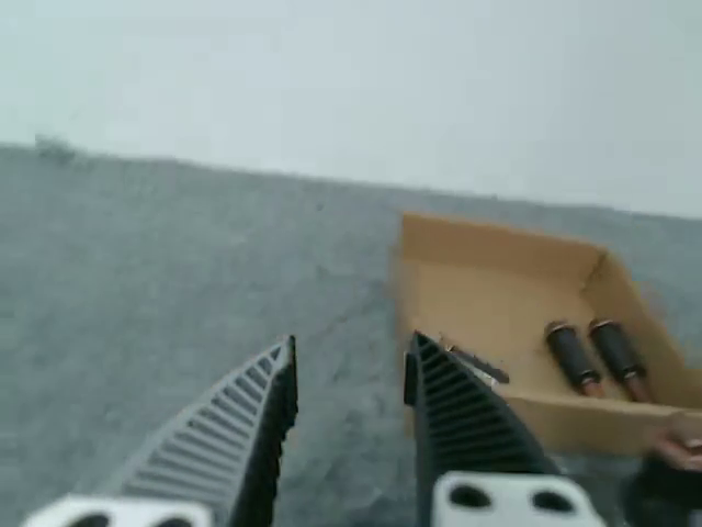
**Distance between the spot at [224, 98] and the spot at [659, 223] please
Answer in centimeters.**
43.9 cm

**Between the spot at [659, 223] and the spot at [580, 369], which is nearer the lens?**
the spot at [580, 369]

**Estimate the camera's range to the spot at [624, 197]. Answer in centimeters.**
51.3 cm

